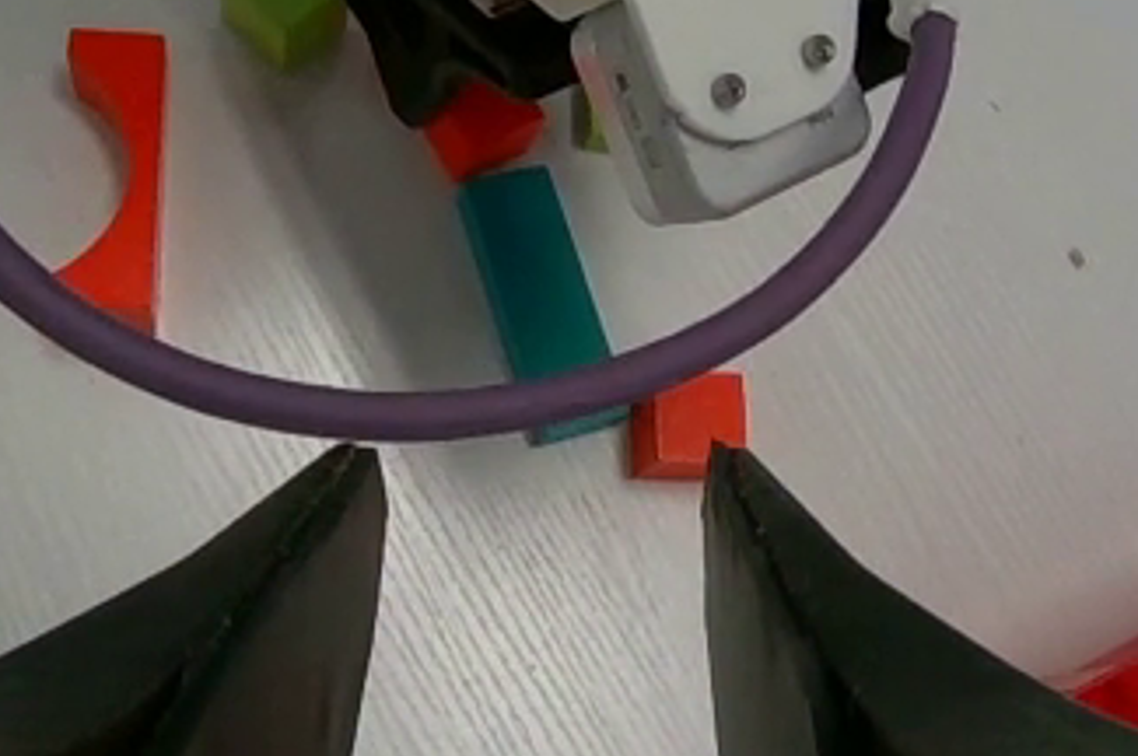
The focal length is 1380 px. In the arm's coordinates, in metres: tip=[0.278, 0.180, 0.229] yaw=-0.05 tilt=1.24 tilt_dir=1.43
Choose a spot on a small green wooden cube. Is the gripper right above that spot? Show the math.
Small green wooden cube: at (285, 8)
Spot straight below the gripper: (358, 670)
Gap right in the image ≈ -0.035 m
Gap up in the image ≈ 0.170 m
Image right, in the arm's axes = (cos(yaw), sin(yaw)) = (cos(-0.05), sin(-0.05)) = (0.999, -0.050)
Image up, in the arm's axes = (-sin(yaw), cos(yaw)) = (0.050, 0.999)
Move = gap right × image right + gap up × image up = -0.035 × (0.999, -0.050) + 0.170 × (0.050, 0.999) = (-0.026, 0.172) m
New position = tip + move = (0.278, 0.180) + (-0.026, 0.172) = (0.252, 0.352) m
Length of the move = √((-0.026)² + 0.172²) = 0.174 m
Lined up (within 0.02 m)? 0.174 ≥ 0.02, so no
